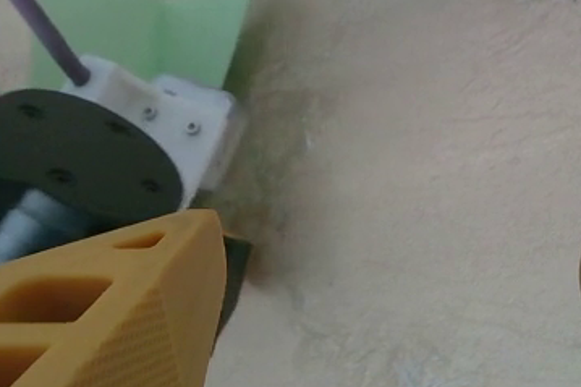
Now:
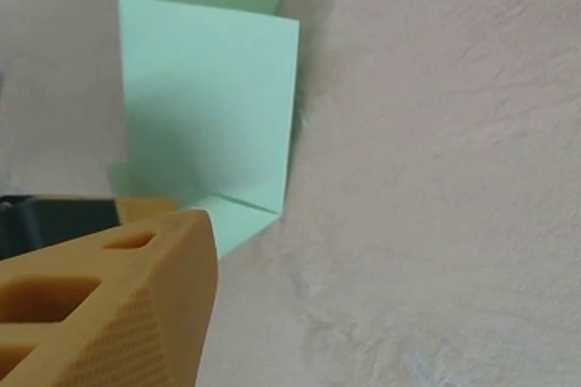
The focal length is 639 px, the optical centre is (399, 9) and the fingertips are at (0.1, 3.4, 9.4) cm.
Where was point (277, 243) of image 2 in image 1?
[277, 257]
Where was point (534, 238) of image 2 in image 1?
[522, 256]
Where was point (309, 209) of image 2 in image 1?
[310, 225]
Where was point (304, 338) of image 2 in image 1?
[297, 348]
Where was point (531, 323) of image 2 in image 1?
[517, 333]
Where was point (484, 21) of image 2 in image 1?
[485, 57]
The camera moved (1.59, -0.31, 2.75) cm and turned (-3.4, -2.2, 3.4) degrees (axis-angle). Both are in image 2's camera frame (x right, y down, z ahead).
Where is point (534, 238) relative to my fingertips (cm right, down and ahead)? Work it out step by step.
In image 1: (522, 256)
Lens distortion: small
With the camera's turn undone = (522, 256) rotated by (3.4, 2.2, -3.4) degrees = (558, 207)
Disparity in y = 207 − 238 = -31 px
Pixels from centre = 207 − 9 = 198 px
Depth = (focal length × move down − pixels from centre × move ahead) ÷ disparity = (639 × (-0.31) − 198 × 2.75) ÷ (-31) = (-198.09 − 544.5) ÷ (-31) = -742.59 ÷ (-31) = 24.0 cm
Right of the camera = (x − centre x) × depth ÷ focal length = (534 − 399) × 24.0 ÷ 639 = 5.1 cm
Down from the camera = (y − centre y) × depth ÷ focal length = (238 − 9) × 24.0 ÷ 639 = 8.6 cm
From the fingertips = (right, down, depth) − fingertips = (5.1, 8.6, 24.0) − (0.1, 3.4, 9.4) = (5.0, 5.2, 14.6) cm
Between the fingers? no
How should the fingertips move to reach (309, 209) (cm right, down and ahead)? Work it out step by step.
In image 1: (310, 225)
Lens distortion: small
With the camera's turn undone = (310, 225) rotated by (3.4, 2.2, -3.4) degrees = (348, 187)
Disparity in x = 348 − 309 = 39 px
Pixels from centre = 348 − 399 = -51 px
Depth = (focal length × move right − pixels from centre × move ahead) ÷ disparity = (639 × 1.59 − (-51) × 2.75) ÷ 39 = (1016.01 − (-140.25)) ÷ 39 = 1156.26 ÷ 39 = 29.6 cm
Right of the camera = (x − centre x) × depth ÷ focal length = (309 − 399) × 29.6 ÷ 639 = -4.2 cm
Down from the camera = (y − centre y) × depth ÷ focal length = (209 − 9) × 29.6 ÷ 639 = 9.3 cm
From the fingertips = (right, down, depth) − fingertips = (-4.2, 9.3, 29.6) − (0.1, 3.4, 9.4) = (-4.3, 5.9, 20.2) cm
Between the fingers? no
